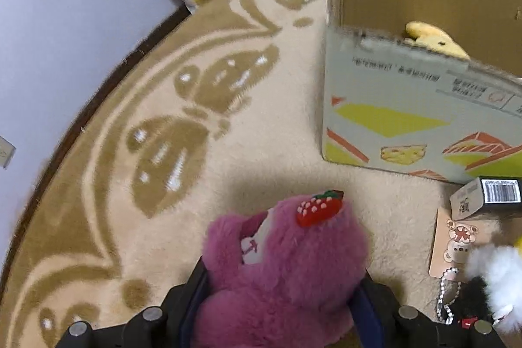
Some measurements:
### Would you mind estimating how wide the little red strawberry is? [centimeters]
1.0 cm.

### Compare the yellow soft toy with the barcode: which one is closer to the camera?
The barcode.

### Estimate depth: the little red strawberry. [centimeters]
9.2 cm.

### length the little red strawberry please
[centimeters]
1.9 cm.

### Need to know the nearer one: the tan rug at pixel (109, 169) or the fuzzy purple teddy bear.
The fuzzy purple teddy bear.

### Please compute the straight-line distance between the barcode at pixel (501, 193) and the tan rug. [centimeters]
31.3 cm.

